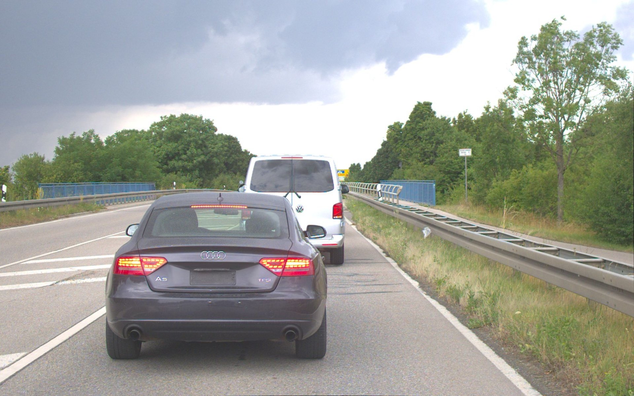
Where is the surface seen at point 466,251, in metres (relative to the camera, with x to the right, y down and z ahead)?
(2.52, 0.96, 18.84)

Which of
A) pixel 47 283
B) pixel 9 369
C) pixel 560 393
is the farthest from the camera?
pixel 47 283

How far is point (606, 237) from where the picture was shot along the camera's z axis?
27409mm

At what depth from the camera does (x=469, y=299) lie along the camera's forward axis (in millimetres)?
13498

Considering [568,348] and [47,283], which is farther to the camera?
[47,283]

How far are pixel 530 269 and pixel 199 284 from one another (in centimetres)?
532

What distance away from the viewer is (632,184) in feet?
84.0

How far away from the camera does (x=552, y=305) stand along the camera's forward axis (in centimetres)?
1182

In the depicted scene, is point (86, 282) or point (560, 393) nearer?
point (560, 393)

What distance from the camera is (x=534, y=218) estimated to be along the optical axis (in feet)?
125

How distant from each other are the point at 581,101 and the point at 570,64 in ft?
5.77

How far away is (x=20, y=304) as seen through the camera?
13.8m

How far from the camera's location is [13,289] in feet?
51.0

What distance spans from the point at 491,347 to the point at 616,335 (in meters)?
1.36

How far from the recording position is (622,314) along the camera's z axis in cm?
1042

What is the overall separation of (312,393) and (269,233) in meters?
1.51

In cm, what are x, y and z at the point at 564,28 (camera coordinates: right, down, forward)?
(761, -503, 3452)

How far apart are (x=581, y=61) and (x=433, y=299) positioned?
72.9ft

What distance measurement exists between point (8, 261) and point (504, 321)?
11.8 meters

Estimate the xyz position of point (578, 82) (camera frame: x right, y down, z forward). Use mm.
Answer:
(7582, -3191, 32583)

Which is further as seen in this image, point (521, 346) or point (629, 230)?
point (629, 230)

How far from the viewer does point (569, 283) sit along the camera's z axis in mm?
10782

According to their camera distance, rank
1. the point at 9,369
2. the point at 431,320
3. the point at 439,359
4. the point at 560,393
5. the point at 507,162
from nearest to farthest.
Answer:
the point at 560,393
the point at 9,369
the point at 439,359
the point at 431,320
the point at 507,162
